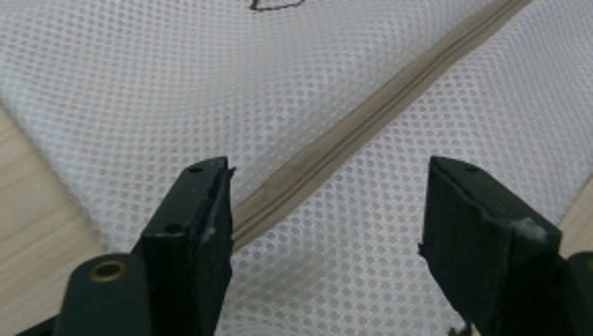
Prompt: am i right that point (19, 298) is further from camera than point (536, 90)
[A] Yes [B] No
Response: B

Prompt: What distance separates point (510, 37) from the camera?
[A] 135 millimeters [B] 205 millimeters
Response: B

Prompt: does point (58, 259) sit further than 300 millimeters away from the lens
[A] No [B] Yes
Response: A

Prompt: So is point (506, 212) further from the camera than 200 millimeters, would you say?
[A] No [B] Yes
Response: A

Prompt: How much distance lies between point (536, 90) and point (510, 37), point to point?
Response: 31 millimeters

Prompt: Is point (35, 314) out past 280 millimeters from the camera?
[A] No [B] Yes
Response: A

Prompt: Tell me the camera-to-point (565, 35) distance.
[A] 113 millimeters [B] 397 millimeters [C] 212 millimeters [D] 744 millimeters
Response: C

